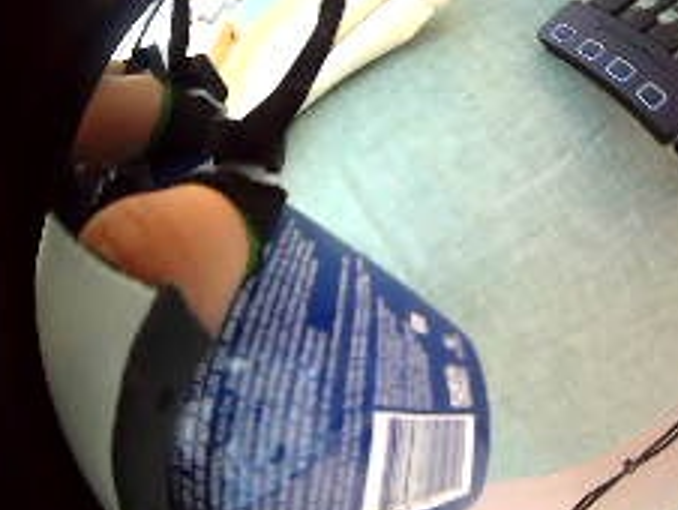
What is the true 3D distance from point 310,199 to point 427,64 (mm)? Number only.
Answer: 121
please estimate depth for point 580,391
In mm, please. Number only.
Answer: 78
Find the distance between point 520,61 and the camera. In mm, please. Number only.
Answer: 81
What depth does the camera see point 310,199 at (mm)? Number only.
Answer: 180
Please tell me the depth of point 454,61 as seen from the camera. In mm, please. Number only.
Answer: 106
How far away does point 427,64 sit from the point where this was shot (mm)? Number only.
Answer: 116
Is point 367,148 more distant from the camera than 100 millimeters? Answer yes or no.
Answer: yes
